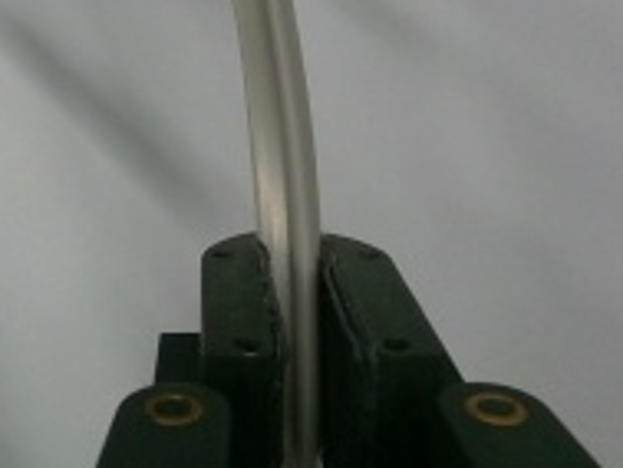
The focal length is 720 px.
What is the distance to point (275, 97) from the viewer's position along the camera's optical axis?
11.3 centimetres

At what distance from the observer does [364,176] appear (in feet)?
0.60

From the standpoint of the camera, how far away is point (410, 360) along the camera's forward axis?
7.7 centimetres

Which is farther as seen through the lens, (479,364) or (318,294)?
(479,364)

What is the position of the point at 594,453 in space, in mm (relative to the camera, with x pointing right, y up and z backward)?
(60, -47, -159)

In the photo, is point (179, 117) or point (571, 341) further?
point (179, 117)

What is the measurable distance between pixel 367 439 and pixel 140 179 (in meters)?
0.12

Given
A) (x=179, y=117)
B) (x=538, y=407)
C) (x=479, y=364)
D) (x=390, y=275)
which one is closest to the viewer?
(x=538, y=407)

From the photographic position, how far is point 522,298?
0.17m

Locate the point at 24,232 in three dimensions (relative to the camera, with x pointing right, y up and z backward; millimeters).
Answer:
(-75, 0, -179)

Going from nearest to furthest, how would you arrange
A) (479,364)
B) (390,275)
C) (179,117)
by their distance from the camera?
(390,275)
(479,364)
(179,117)

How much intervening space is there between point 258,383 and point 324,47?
5.42 inches

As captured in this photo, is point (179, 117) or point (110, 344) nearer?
point (110, 344)

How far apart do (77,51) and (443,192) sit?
10.8 centimetres

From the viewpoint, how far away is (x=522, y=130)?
7.37 inches

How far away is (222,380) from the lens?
0.251ft

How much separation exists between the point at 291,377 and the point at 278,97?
4.4cm

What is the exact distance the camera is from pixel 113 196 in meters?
0.18

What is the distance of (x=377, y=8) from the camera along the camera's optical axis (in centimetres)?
20.1

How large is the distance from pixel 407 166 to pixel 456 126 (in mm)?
17

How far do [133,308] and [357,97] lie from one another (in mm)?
80

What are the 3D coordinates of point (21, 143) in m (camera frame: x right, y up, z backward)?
(-0.079, 0.025, -0.189)

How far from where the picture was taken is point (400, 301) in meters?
0.09
